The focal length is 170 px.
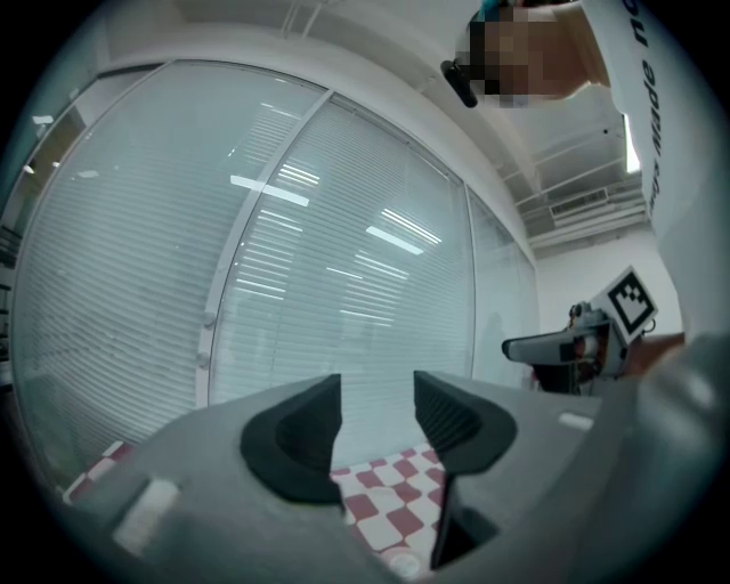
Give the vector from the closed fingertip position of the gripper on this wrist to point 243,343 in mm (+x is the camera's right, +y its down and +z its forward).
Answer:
(-341, 84, 267)

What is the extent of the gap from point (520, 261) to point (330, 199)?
2317 mm

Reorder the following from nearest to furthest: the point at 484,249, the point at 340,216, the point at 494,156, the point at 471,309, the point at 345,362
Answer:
the point at 345,362 → the point at 340,216 → the point at 471,309 → the point at 484,249 → the point at 494,156

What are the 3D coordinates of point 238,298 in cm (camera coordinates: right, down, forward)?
(-34.8, 1.9, 38.6)

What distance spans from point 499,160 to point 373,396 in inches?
125.09

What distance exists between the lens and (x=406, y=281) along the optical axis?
689mm

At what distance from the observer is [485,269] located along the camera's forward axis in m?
1.087

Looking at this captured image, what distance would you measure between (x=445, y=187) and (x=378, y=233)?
75.3 centimetres

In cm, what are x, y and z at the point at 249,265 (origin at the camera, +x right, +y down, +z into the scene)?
(-33.3, -7.1, 40.8)

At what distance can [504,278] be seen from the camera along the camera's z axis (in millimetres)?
1297

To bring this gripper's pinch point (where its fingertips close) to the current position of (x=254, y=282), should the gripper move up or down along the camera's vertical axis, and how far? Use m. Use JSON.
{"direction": "up", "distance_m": 0.077}

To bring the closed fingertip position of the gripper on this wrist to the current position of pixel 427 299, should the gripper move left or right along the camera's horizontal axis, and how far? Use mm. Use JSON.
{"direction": "right", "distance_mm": 236}

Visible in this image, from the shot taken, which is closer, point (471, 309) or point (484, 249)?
point (471, 309)

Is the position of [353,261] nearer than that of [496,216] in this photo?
Yes

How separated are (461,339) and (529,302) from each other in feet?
6.026

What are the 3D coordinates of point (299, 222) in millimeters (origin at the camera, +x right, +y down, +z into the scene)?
(-226, -214, 496)

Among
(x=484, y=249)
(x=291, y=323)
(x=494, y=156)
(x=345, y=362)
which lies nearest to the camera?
(x=291, y=323)

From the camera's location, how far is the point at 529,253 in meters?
2.130

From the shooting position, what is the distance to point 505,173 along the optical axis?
1.940 metres

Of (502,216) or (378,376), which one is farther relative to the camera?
(502,216)

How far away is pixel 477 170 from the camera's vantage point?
1410mm

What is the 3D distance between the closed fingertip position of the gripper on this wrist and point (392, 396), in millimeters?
586

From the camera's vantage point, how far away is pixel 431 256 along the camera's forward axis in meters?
0.796

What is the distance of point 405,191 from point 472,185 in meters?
0.945

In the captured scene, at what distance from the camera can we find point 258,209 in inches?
16.91

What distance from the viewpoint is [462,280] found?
2.990 ft

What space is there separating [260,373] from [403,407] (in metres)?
0.526
